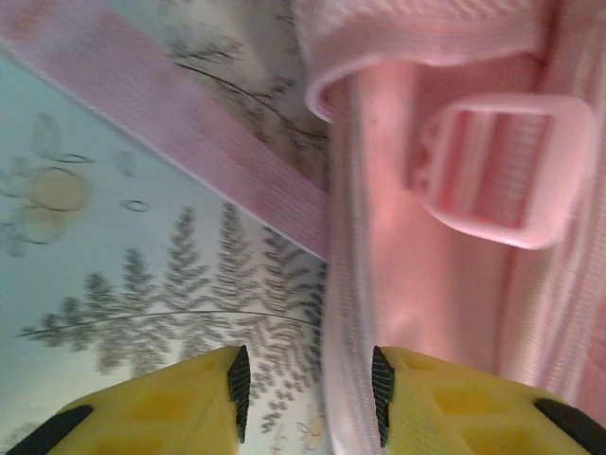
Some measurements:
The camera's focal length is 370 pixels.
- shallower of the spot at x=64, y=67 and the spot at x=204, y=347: the spot at x=64, y=67
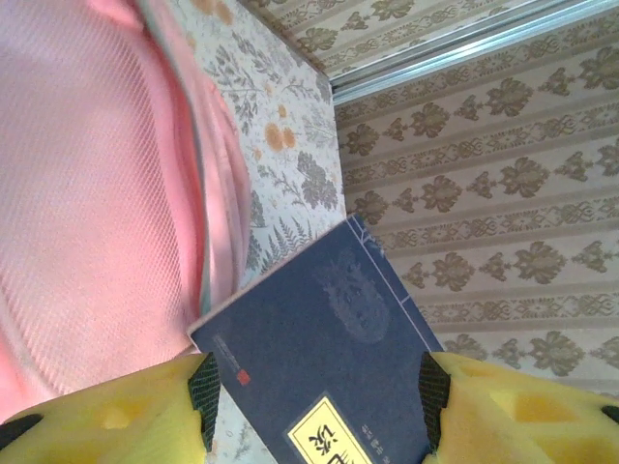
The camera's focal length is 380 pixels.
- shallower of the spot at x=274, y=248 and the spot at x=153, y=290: the spot at x=153, y=290
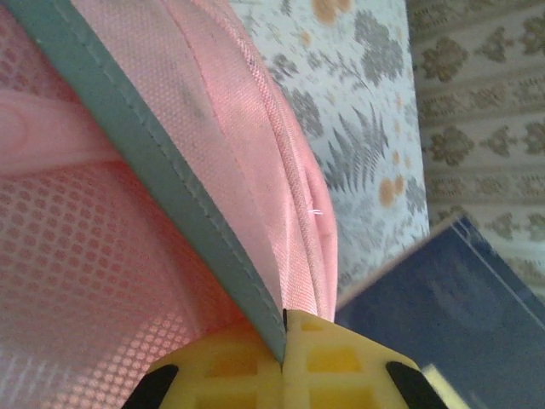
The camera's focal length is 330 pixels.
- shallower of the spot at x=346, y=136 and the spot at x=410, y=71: the spot at x=346, y=136
